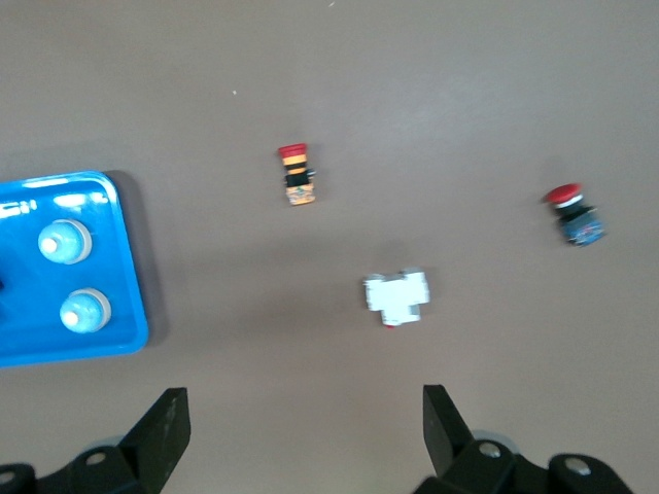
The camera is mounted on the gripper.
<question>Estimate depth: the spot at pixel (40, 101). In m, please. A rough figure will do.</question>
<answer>~0.55m.</answer>
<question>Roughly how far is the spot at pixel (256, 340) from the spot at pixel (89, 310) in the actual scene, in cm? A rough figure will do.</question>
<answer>~24cm.</answer>
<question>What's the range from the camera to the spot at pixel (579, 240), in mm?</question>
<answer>~513mm.</answer>
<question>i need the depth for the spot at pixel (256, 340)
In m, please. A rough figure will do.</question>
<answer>~0.59m.</answer>
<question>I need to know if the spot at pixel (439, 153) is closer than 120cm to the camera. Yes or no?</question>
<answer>Yes.</answer>
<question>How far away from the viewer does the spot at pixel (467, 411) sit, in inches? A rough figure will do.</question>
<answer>~23in.</answer>
